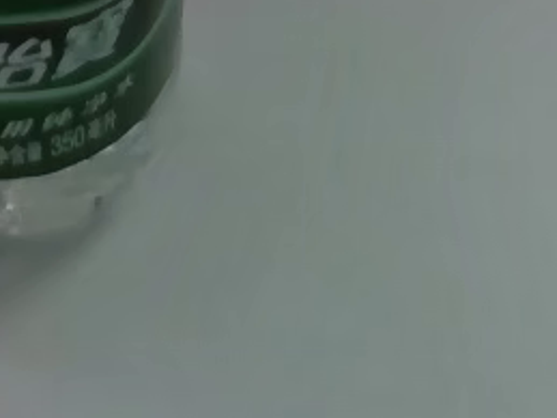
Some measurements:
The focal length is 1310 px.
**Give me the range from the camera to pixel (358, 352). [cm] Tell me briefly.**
About 22.0 cm.

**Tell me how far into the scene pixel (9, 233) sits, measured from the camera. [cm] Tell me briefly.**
Roughly 21.4 cm from the viewpoint.

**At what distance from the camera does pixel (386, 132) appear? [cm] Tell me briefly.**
24.1 cm or so.

